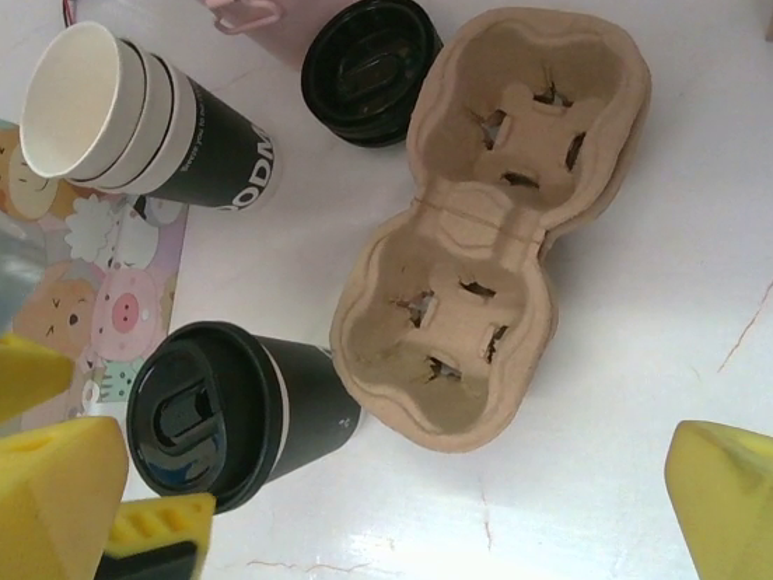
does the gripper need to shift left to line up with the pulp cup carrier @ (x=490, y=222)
No
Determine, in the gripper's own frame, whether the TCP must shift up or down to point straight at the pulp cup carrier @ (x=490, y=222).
Down
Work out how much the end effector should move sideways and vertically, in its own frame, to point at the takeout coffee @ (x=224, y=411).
Left: 72 mm, then down: 93 mm
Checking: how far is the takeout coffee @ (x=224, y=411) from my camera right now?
Around 231 mm
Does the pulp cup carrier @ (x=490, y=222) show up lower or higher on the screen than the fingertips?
Higher
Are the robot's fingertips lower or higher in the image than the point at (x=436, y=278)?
Lower
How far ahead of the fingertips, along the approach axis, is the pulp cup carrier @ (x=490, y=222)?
Around 166 mm
